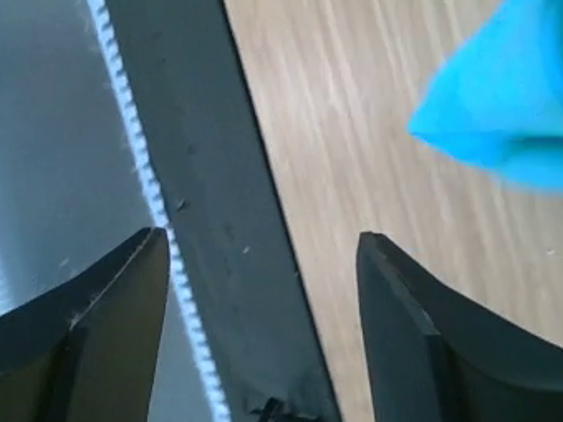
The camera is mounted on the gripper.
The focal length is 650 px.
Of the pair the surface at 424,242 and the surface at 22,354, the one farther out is the surface at 424,242.
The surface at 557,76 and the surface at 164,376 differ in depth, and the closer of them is the surface at 557,76.
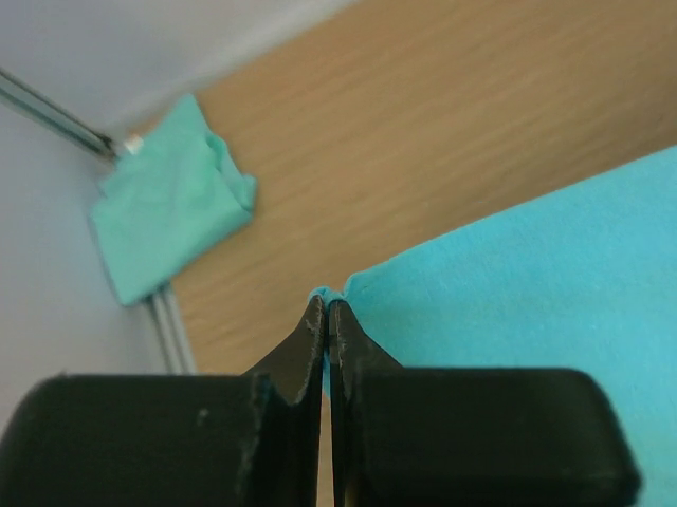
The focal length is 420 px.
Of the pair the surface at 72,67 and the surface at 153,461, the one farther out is the surface at 72,67.
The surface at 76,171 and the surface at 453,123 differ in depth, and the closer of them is the surface at 453,123.
